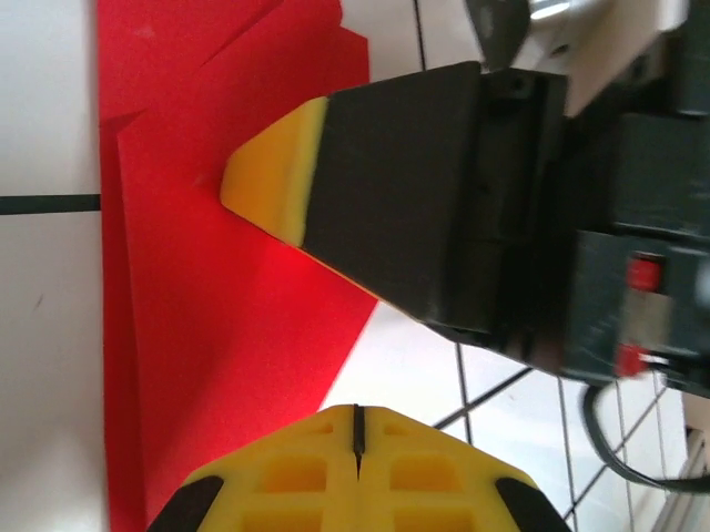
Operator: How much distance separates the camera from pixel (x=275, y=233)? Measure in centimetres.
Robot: 9.9 cm.
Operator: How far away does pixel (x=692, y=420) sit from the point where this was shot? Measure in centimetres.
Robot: 53.3 cm.
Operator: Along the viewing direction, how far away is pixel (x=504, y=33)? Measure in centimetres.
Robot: 14.1 cm.
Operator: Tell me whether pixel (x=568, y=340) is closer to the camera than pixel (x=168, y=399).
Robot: Yes.
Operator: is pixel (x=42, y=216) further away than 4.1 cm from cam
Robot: Yes.
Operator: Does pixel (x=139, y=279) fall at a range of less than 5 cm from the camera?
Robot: No.
